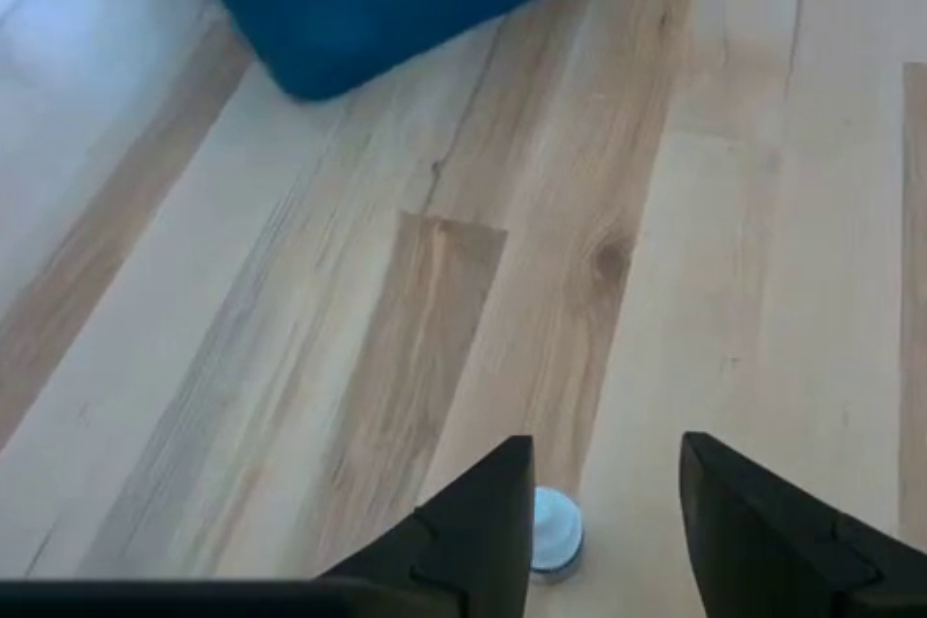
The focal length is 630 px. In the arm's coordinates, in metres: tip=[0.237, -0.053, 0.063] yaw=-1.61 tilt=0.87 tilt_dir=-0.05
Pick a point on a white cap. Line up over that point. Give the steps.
White cap: at (556, 514)
Going straight down, the gripper lands at: (590, 557)
Error right in the image: about -0.009 m
Error up in the image: about 0.004 m
Image right, in the arm's axes = (cos(yaw), sin(yaw)) = (cos(-1.61), sin(-1.61)) = (-0.039, -0.999)
Image up, in the arm's axes = (-sin(yaw), cos(yaw)) = (0.999, -0.039)
Move = error right * image right + error up * image up = -0.009 * (-0.039, -0.999) + 0.004 * (0.999, -0.039) = (0.004, 0.009) m
Target = tip + move = (0.237, -0.053) + (0.004, 0.009) = (0.241, -0.044) m
Length of the move = sqrt(0.004^2 + 0.009^2) = 0.010 m
Lined up before moving (within 0.02 m)? 0.010 < 0.02, so yes
